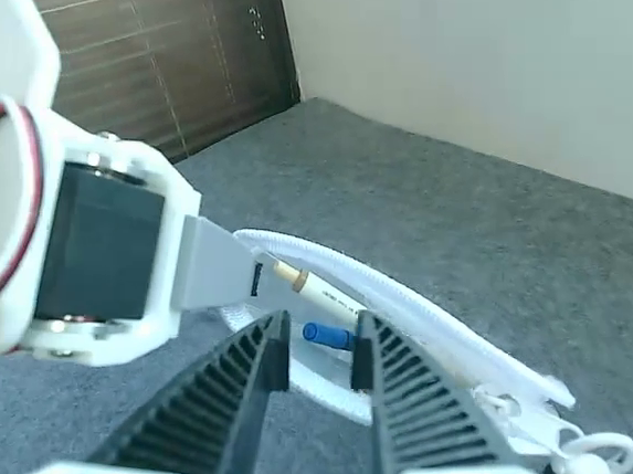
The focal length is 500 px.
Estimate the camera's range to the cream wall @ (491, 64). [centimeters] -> 48.0 cm.
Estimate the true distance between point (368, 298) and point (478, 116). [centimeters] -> 39.4 cm.
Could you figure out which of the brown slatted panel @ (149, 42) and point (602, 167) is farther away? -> The brown slatted panel @ (149, 42).
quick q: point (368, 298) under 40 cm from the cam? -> Yes.
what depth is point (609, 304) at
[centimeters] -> 35.2 cm.
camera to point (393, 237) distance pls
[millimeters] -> 453 mm.
